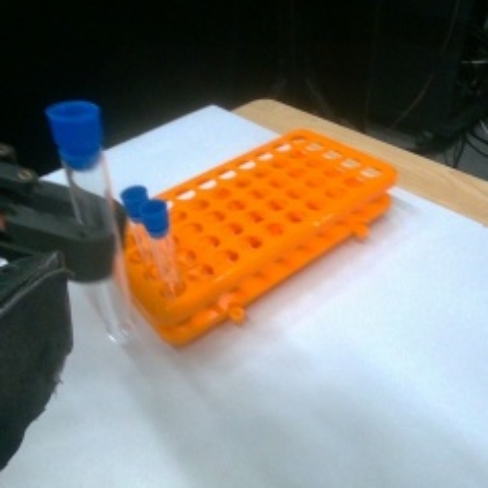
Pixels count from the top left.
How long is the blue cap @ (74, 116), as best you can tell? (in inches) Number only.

0.9

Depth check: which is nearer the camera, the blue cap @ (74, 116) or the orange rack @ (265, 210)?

blue cap

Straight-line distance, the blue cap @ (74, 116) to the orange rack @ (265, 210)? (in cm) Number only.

22.2

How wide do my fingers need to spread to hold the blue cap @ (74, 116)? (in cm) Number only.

1.5

